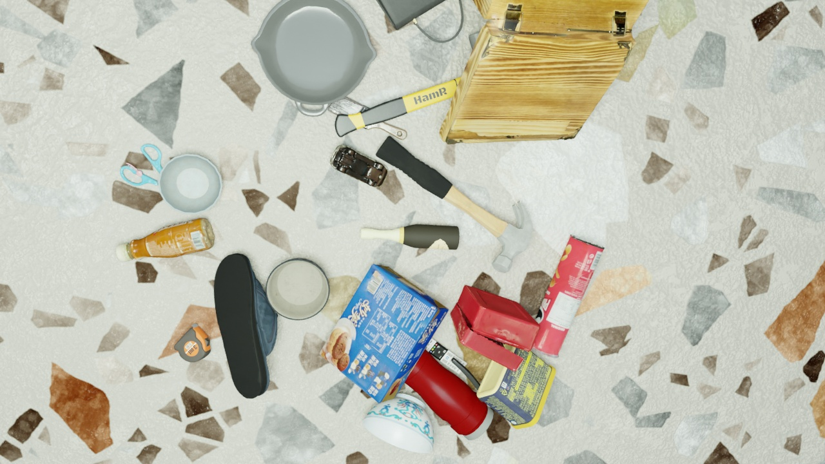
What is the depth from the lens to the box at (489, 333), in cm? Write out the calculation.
Opposite edges: (454, 306), (533, 346)
Real span across the line of sight: about 16.4 cm
Span in pixels = sqrt((533 - 454)^2 + (346 - 306)^2) = 89 px
Focal length: about 590 px
Distance from the camera = focal length * real span / span in pixels = 590 * 16.4 / 89 = 108.7 cm
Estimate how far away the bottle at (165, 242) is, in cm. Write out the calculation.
Opposite edges: (116, 254), (213, 231)
Real span across the line of sight: about 18.0 cm
Span in pixels = sqrt((213 - 116)^2 + (254 - 231)^2) = 100 px
Distance from the camera = focal length * real span / span in pixels = 590 * 18.0 / 100 = 106.2 cm
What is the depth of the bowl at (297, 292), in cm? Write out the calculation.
Opposite edges: (265, 290), (330, 290)
Real span across the line of sight: about 12.0 cm
Span in pixels = 330 - 265 = 65 px
Distance from the camera = focal length * real span / span in pixels = 590 * 12.0 / 65 = 108.9 cm
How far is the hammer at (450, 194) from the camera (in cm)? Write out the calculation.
Opposite edges: (387, 137), (514, 257)
Real span across the line of sight: about 32.4 cm
Span in pixels = sqrt((514 - 387)^2 + (257 - 137)^2) = 175 px
Distance from the camera = focal length * real span / span in pixels = 590 * 32.4 / 175 = 109.2 cm
